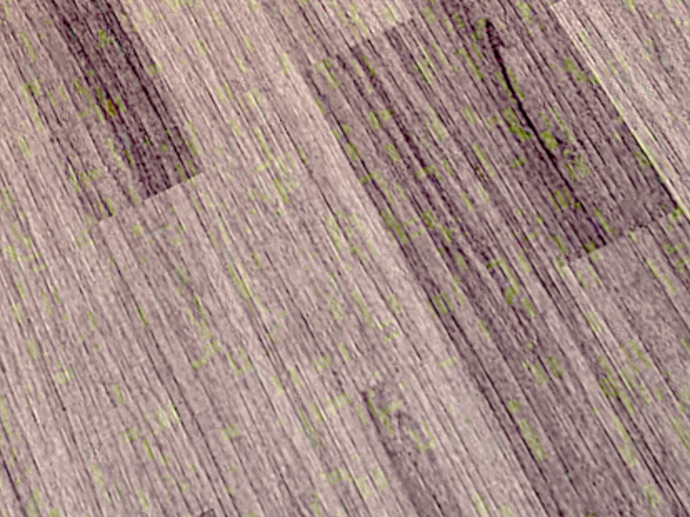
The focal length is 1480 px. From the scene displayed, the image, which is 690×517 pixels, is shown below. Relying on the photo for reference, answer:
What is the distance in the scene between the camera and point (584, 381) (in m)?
1.27

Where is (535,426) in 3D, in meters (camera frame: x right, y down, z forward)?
(0.16, 0.14, 1.27)

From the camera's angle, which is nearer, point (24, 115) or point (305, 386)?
point (305, 386)

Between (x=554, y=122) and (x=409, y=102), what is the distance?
0.14 m

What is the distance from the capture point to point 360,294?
132cm

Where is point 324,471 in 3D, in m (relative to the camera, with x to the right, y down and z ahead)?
(-0.02, 0.18, 1.27)

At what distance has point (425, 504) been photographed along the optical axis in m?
1.25

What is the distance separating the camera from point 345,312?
51.7 inches

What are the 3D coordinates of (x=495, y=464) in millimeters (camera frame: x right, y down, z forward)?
(126, 172, 1256)

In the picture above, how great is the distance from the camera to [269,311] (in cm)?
132

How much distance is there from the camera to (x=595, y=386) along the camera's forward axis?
127 cm

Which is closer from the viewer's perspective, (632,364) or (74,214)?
(632,364)

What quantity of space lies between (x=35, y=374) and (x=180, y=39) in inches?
13.9

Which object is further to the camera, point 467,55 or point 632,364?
point 467,55

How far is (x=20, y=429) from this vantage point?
51.3 inches

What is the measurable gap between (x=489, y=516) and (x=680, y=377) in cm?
20

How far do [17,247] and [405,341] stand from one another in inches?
14.6

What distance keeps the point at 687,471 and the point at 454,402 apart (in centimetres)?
20

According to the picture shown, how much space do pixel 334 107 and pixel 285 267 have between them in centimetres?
16

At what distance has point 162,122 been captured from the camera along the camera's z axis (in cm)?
140

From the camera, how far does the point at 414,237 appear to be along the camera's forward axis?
133 cm
